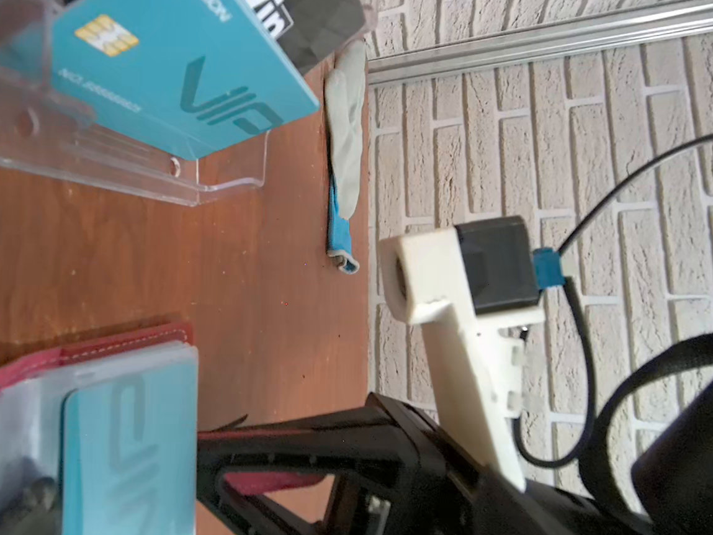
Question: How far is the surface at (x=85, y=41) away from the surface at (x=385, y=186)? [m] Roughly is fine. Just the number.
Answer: 0.66

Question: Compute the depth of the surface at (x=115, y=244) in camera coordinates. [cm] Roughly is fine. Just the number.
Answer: 11

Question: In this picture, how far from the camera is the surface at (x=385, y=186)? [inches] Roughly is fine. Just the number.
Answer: 29

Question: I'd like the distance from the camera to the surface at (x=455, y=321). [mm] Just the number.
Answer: 154

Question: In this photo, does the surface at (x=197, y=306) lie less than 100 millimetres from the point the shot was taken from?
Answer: no

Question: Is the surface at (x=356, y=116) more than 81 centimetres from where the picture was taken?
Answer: no

